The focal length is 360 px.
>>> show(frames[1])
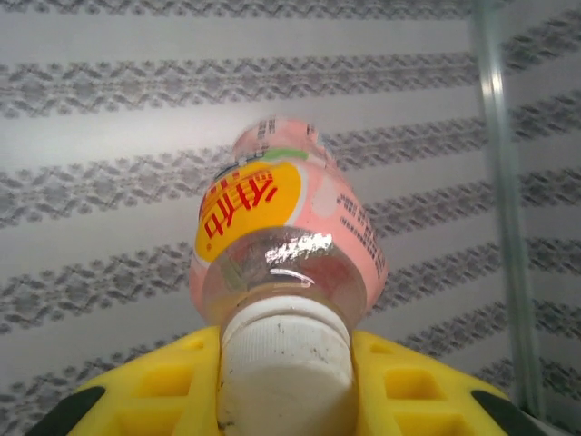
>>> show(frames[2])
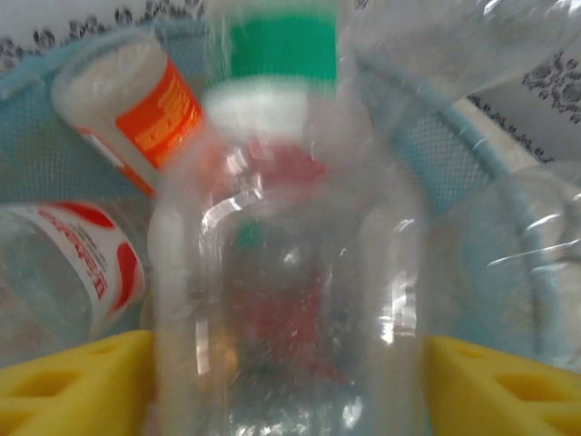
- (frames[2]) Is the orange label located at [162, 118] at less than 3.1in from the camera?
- No.
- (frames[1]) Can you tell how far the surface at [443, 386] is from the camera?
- 2.8in.
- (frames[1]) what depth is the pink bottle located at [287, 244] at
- 3.6in.
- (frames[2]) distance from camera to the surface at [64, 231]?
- 5.2in.
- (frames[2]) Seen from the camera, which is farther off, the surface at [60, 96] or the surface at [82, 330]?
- The surface at [60, 96].
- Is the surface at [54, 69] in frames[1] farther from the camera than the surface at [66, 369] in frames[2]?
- Yes.
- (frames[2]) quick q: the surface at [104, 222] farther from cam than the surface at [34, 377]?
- Yes.
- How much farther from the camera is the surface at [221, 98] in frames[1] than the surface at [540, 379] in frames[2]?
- 19.1in.
